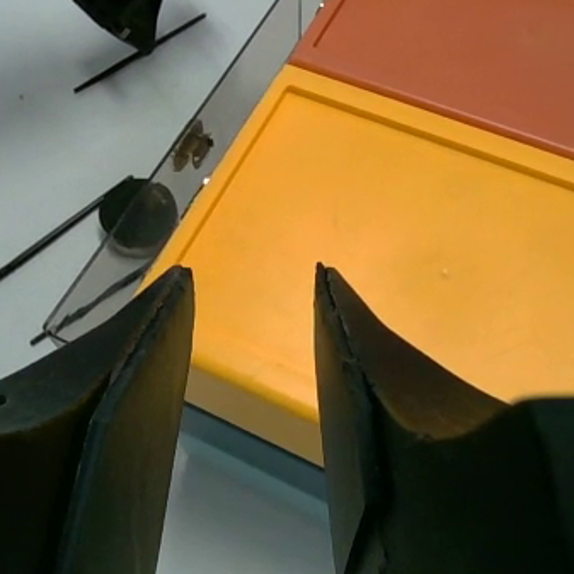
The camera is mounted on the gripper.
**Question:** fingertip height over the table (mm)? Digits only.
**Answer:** 352

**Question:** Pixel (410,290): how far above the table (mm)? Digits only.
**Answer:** 233

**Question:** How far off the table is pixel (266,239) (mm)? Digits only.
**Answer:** 233

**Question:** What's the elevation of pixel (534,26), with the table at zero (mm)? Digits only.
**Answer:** 233

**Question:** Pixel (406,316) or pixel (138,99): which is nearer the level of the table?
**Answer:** pixel (138,99)

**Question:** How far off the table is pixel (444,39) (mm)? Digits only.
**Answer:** 233

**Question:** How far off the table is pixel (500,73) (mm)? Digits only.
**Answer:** 233

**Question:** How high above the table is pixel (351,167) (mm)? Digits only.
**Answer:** 233

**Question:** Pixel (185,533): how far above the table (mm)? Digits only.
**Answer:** 0

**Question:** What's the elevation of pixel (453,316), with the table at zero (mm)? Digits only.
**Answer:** 233

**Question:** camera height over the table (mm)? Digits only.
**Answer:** 487

